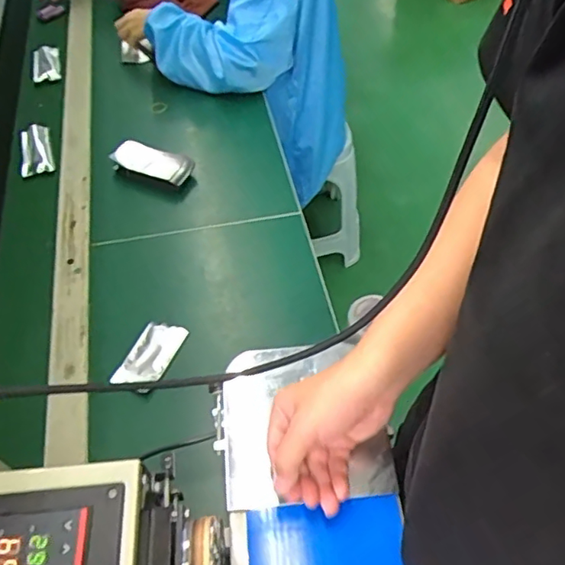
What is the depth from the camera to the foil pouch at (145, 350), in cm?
76.4
